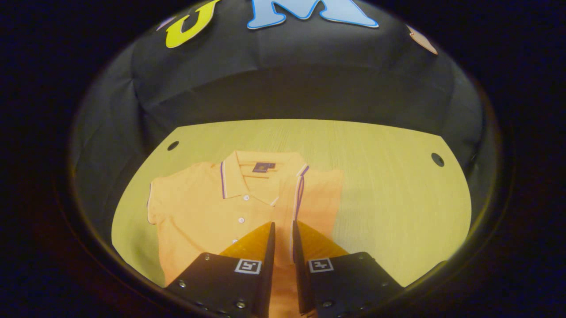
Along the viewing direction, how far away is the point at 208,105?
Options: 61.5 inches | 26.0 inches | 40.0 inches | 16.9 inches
16.9 inches
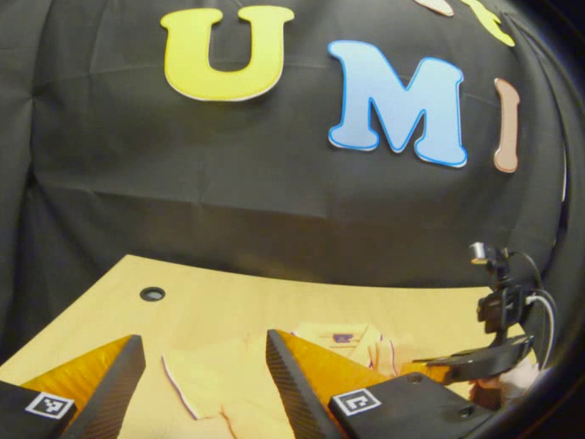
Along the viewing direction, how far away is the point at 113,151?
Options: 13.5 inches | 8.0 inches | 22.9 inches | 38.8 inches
22.9 inches
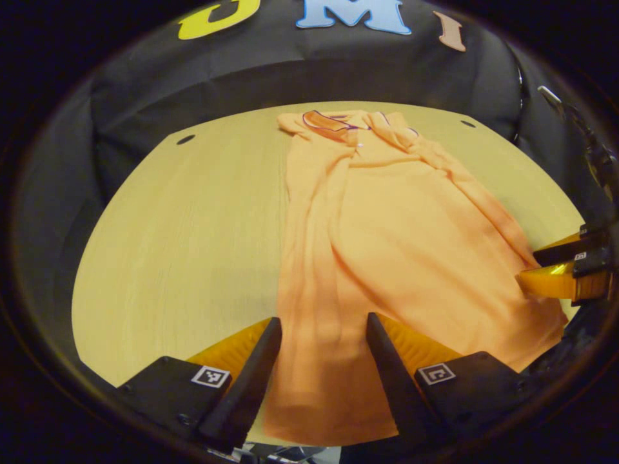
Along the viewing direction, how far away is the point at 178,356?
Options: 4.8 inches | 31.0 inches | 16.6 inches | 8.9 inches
4.8 inches
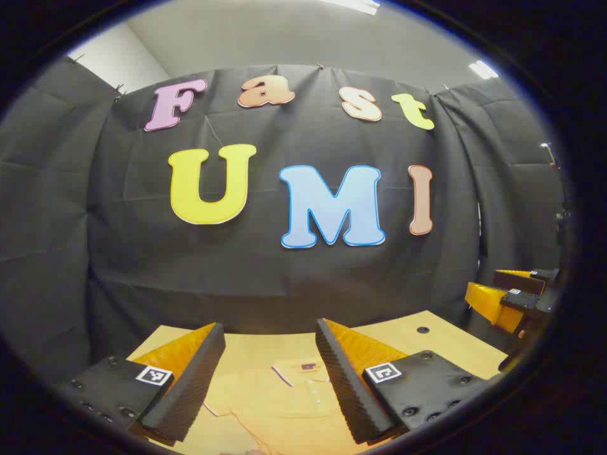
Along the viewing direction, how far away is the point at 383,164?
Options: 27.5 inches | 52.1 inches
27.5 inches
